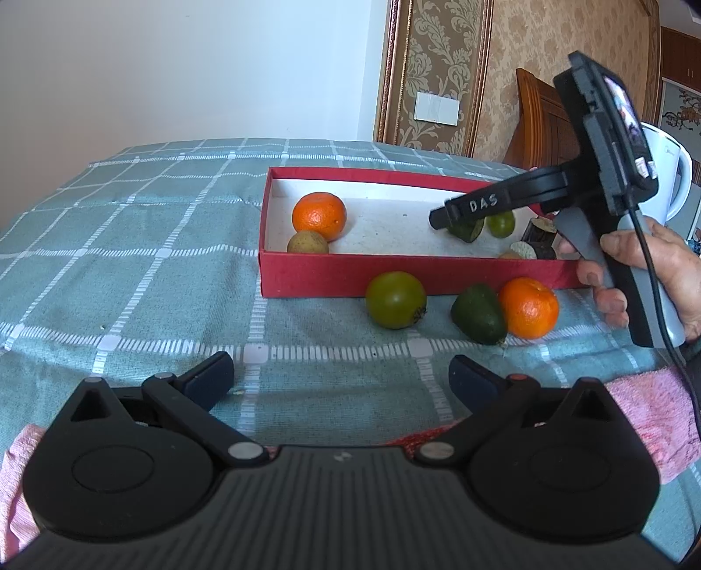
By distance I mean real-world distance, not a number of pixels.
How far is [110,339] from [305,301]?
125 millimetres

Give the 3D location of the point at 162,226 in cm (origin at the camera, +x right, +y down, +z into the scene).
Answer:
(-16.8, -4.8, 27.2)

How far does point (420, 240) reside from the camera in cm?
29.1

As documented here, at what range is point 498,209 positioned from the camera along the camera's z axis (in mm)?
189

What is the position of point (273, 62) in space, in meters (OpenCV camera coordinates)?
(-0.182, -0.577, 0.725)

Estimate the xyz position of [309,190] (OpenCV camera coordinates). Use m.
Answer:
(-0.035, -0.095, 0.347)

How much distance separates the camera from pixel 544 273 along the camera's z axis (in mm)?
224

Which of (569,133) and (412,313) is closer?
(412,313)

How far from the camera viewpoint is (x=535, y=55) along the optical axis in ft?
3.108

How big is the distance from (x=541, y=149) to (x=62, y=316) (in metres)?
1.417

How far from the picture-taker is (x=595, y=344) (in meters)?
0.190

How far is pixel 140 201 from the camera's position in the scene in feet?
1.048

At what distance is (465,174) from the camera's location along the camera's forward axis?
54.9 cm

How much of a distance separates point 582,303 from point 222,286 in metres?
0.298

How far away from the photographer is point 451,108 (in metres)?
0.903

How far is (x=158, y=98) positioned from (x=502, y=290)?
88.4 centimetres

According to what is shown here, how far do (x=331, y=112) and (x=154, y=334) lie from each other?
2.869 ft

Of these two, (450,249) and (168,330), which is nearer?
(168,330)

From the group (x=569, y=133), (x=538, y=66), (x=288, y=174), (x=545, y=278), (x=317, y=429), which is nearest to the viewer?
(x=317, y=429)

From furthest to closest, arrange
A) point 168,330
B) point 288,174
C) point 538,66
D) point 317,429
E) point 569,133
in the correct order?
point 569,133 → point 538,66 → point 288,174 → point 168,330 → point 317,429

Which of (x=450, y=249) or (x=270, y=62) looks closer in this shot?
(x=450, y=249)

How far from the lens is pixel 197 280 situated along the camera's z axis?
21.2 cm

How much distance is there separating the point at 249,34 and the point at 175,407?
2.986ft
